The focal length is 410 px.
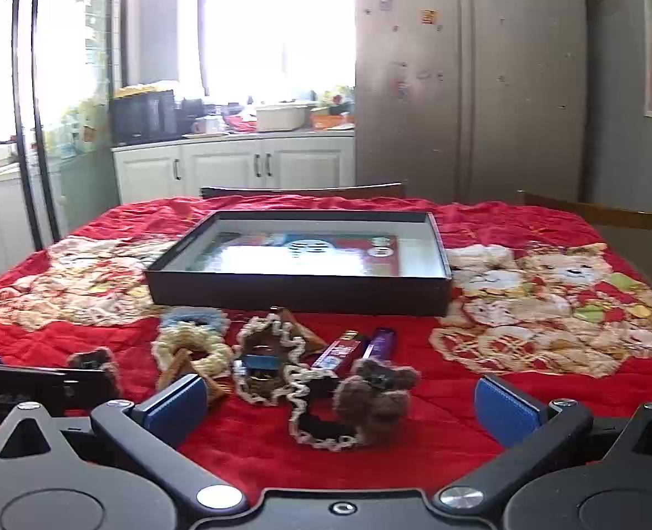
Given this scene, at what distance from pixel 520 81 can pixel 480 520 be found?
1634mm

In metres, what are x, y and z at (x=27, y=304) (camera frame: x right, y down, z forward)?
(-0.395, 0.048, 0.440)

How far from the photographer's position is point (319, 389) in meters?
0.270

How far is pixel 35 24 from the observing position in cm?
135.1

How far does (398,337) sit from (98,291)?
37.2cm

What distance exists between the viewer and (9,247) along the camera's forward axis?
223.3cm

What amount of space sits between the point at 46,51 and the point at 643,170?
2.763 meters

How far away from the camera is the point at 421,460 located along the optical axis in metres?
0.232

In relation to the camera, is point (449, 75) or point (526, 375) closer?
point (526, 375)

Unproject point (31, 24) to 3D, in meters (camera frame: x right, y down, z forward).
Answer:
(-1.414, -1.156, 1.336)

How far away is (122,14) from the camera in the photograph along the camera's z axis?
2.019 metres

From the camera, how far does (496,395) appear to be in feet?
0.359

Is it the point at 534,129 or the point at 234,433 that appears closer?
the point at 234,433

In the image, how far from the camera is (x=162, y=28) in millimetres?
2135

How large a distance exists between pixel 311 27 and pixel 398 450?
2.391m

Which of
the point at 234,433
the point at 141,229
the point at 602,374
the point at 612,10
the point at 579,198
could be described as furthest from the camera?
the point at 579,198

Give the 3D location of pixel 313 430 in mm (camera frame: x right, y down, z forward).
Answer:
(-9, 105, 248)

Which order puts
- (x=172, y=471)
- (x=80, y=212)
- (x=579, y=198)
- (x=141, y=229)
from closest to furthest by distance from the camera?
(x=172, y=471) < (x=141, y=229) < (x=579, y=198) < (x=80, y=212)

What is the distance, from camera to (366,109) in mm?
1475

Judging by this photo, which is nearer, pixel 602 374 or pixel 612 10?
pixel 602 374

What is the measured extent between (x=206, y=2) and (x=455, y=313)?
2.581 metres

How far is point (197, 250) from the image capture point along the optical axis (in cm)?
55.1

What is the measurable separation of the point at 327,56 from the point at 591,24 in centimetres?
143.4
